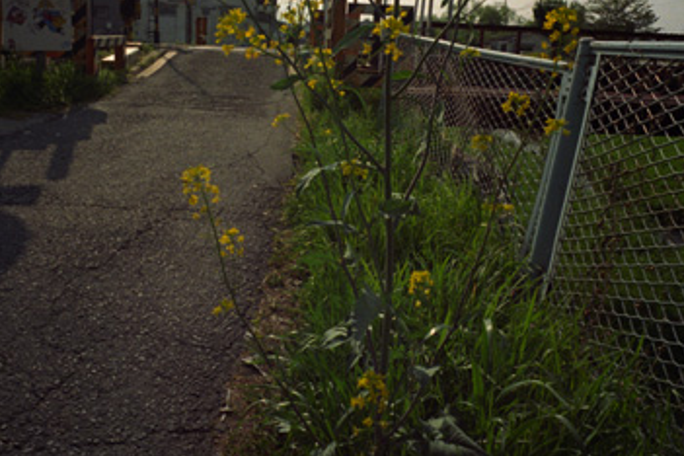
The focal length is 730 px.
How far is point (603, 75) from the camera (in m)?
3.327
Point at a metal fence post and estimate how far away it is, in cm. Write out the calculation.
Location: (560, 166)
Edge pixels: (534, 273), (589, 39)
Size in the image = √((589 − 534)² + (273 − 39)²) = 240 px
Physical size ≈ 114.2 cm
Distance = focal length × physical size ÷ size in the image = 730 × 114.2 ÷ 240 = 347.4 cm
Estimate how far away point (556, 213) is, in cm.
347.2
